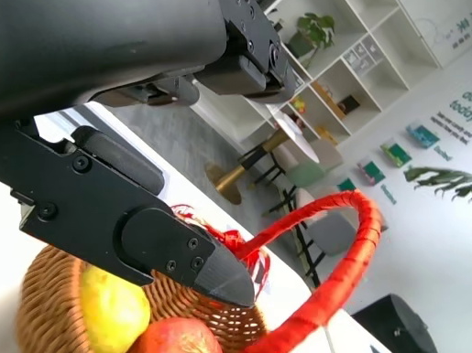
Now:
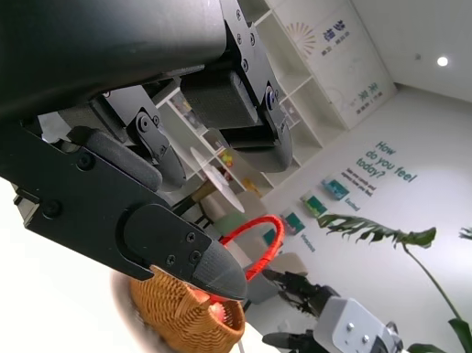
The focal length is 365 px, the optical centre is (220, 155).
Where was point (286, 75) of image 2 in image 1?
[367, 7]
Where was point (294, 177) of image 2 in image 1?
[374, 124]
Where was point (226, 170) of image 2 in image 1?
[299, 117]
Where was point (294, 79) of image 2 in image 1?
[377, 11]
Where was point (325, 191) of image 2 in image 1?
[410, 138]
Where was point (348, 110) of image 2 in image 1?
[442, 44]
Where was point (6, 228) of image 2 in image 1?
hidden
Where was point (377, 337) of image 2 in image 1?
out of view
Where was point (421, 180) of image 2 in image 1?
out of view
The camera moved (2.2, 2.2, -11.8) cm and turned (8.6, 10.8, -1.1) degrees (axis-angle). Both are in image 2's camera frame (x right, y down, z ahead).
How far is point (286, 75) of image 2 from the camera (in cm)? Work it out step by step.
In image 1: (367, 7)
Lens distortion: small
Without the rotation = (367, 7) rotated by (-8.6, -10.8, 1.1) degrees = (289, 76)
Disparity in x = 289 - 286 = 3 px, too small to triangulate
Estimated depth ≈ 378.0 cm
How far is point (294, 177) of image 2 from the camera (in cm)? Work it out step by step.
In image 1: (374, 124)
Lens distortion: small
Without the rotation = (374, 124) rotated by (-8.6, -10.8, 1.1) degrees = (298, 181)
Disparity in x = 298 - 294 = 4 px, too small to triangulate
Estimated depth ≈ 393.8 cm
